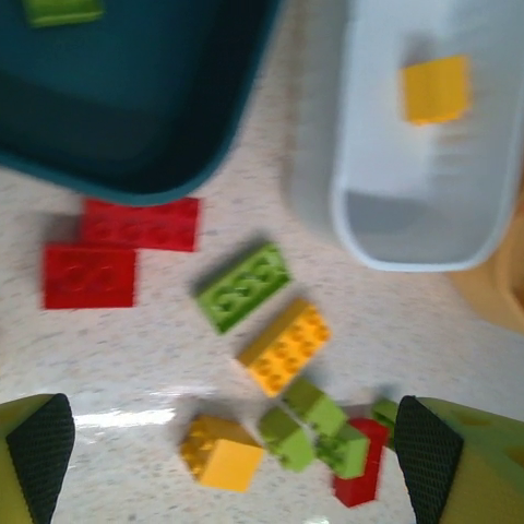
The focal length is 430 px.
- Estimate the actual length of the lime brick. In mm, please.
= 63
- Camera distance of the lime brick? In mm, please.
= 277
